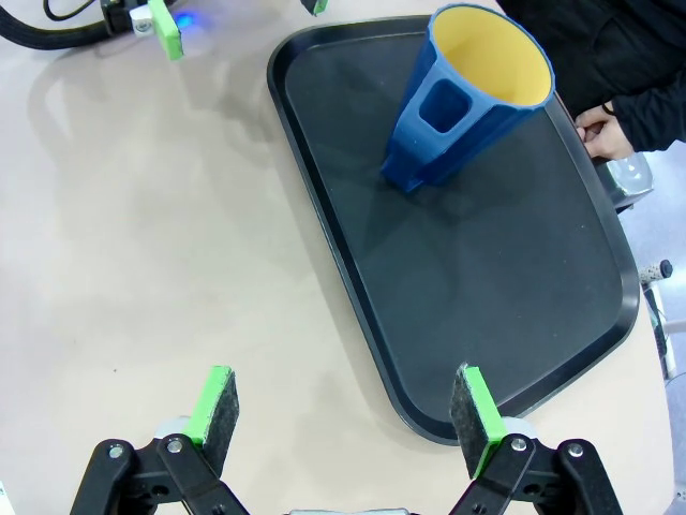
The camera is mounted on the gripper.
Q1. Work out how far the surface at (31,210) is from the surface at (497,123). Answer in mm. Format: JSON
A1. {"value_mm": 328}

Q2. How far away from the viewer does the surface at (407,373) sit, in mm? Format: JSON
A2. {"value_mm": 248}

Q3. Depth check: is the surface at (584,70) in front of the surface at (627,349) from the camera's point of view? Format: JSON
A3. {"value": false}

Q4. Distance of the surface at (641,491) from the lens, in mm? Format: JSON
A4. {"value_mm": 260}

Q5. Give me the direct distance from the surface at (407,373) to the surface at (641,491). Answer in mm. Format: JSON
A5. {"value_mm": 311}

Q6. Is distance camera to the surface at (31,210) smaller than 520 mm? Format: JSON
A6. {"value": true}

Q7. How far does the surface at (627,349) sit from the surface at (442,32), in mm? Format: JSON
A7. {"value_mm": 314}

